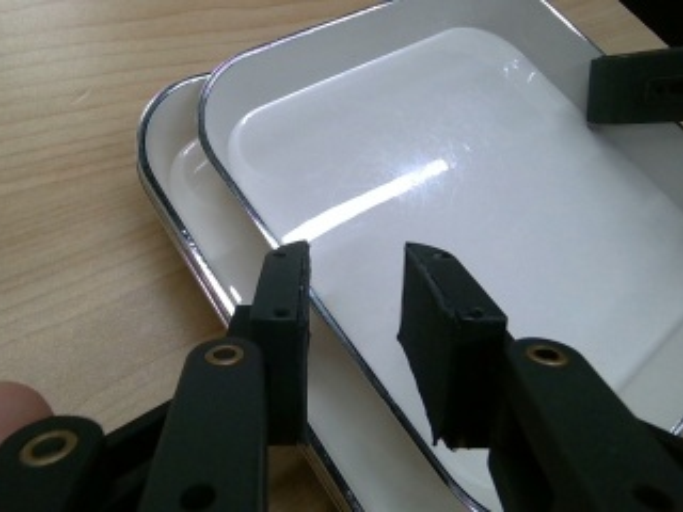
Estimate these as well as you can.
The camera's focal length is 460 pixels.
(1) dist the bottom tray at pixel column 184, row 182 to point column 434, row 350?
Solution: 9.7 centimetres
(2) camera to point column 124, row 261 distance pls
Solution: 12.7 centimetres
(3) Give me the range from the camera to the bottom tray at pixel column 184, row 182.
Solution: 14.2 centimetres
(4) I'd like to know which is nearer the camera: point column 5, row 71 or point column 434, row 350.
Solution: point column 434, row 350
(5) how far away is point column 500, row 124 from the camera in this shot
Solution: 18.8 centimetres
(6) Along the viewing direction, how far away is point column 502, row 208?
Solution: 17.4 centimetres
(7) Could you estimate how far point column 334, row 167 is from the camera?
Solution: 16.1 centimetres
